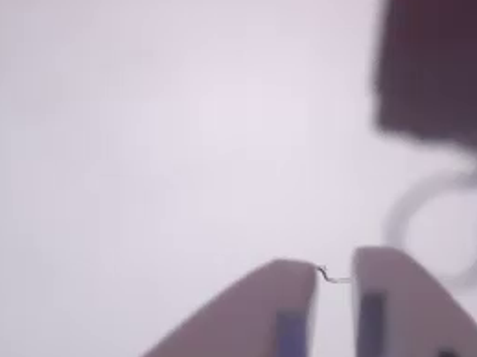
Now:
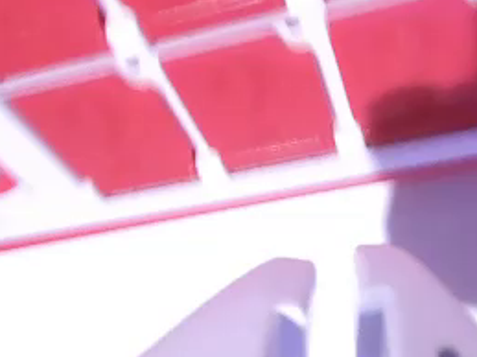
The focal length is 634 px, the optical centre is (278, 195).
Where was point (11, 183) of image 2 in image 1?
out of view
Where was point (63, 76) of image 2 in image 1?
out of view
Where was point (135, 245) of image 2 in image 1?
out of view
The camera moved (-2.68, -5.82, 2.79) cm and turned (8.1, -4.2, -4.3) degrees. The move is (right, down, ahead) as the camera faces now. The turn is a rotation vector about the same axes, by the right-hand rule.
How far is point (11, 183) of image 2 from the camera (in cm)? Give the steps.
Match in image 1: out of view, so can't triangulate
Depth by eye ≈ 14.5 cm
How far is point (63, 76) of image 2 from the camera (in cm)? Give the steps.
Match in image 1: out of view, so can't triangulate
Depth by eye ≈ 11.8 cm
